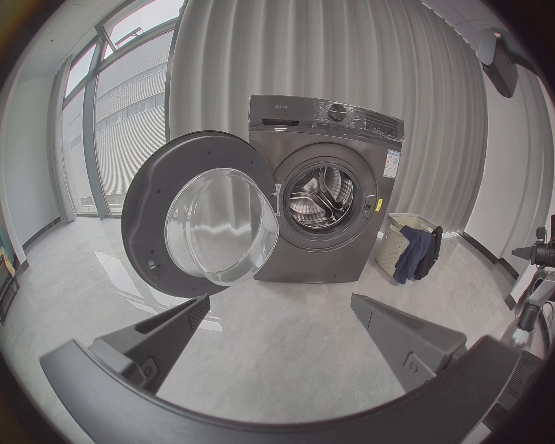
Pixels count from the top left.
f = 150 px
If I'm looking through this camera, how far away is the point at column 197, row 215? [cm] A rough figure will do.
29
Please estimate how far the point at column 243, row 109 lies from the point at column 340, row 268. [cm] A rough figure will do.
114
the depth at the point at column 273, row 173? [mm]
532
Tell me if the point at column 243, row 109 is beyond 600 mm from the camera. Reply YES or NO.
YES
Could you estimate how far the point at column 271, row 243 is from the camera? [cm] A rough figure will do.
43
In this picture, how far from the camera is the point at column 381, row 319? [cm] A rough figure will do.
6
